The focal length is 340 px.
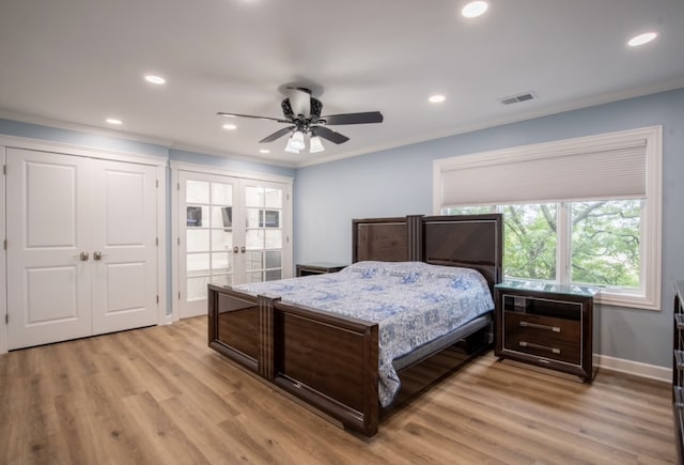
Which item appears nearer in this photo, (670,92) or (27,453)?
(27,453)

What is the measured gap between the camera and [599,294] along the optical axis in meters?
3.09

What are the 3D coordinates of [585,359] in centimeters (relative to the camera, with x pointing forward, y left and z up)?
(277, -200, -105)

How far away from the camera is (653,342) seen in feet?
9.41

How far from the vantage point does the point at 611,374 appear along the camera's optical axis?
2936 mm

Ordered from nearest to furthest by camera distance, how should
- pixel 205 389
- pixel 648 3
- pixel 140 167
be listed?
pixel 648 3 → pixel 205 389 → pixel 140 167

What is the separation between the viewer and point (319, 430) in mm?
2125

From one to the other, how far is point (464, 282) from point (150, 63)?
324 cm

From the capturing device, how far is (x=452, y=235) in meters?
3.92

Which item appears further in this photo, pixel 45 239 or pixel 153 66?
pixel 45 239

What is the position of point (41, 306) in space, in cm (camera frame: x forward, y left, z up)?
(366, 327, -80)

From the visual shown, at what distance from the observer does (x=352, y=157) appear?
17.2 feet

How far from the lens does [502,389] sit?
266cm

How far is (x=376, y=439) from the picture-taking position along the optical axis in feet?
6.62

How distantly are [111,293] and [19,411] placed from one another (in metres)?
1.94

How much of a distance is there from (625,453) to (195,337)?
391cm

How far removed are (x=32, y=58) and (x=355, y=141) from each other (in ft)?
10.7

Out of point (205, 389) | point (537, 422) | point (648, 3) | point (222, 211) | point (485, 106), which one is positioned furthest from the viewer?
point (222, 211)

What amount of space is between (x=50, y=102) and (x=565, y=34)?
13.9 feet

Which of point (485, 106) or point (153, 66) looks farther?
point (485, 106)

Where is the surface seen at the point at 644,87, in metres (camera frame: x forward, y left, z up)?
(2.82, -2.53, 1.21)

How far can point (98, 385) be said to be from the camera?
272 centimetres

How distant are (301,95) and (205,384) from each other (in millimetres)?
2467
